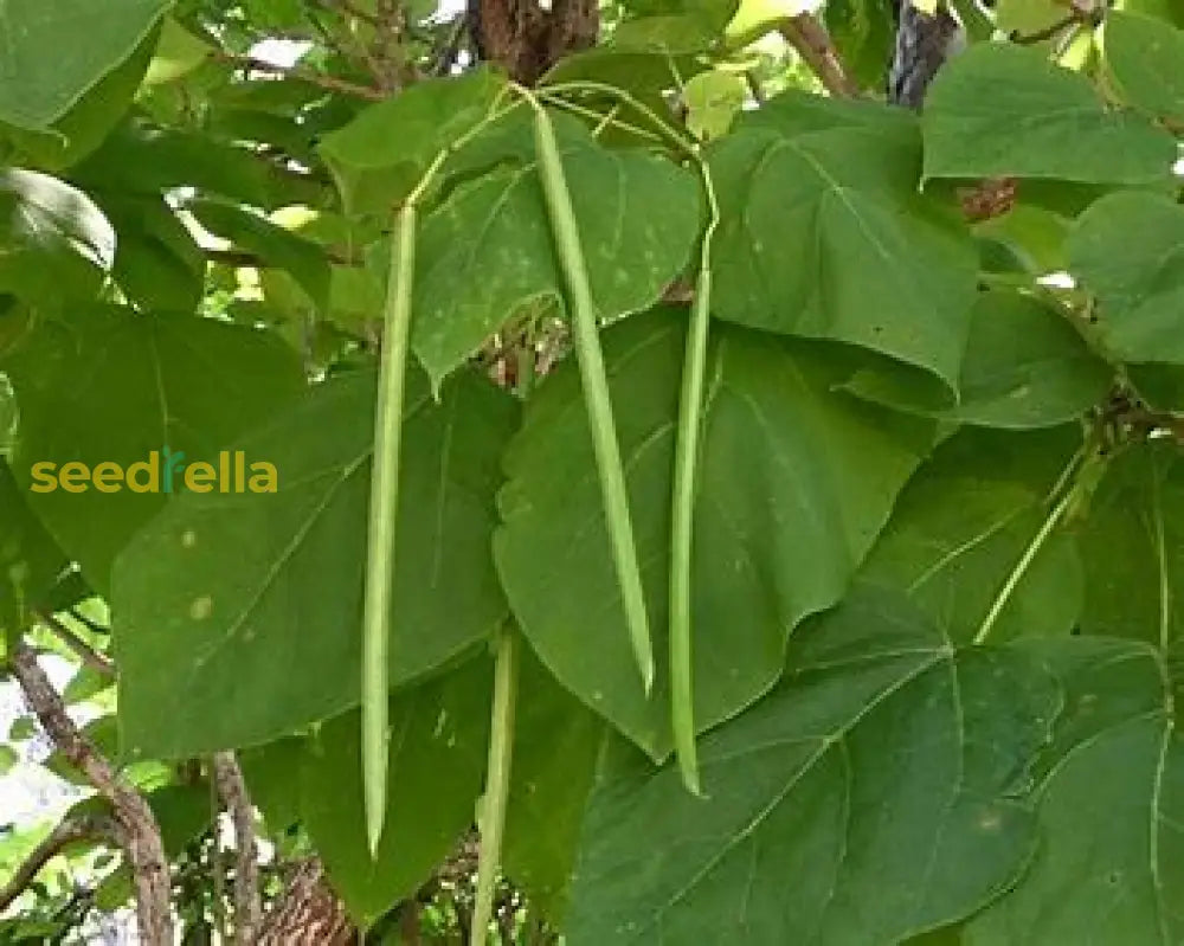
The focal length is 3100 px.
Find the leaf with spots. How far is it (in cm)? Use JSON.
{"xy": [747, 514], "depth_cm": 138.0}
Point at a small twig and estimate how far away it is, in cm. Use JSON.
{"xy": [300, 73], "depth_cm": 205.7}
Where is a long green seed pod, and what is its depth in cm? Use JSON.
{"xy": [385, 522], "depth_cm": 132.9}
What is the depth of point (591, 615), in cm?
134.6
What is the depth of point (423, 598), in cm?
140.6
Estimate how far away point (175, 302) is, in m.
1.792
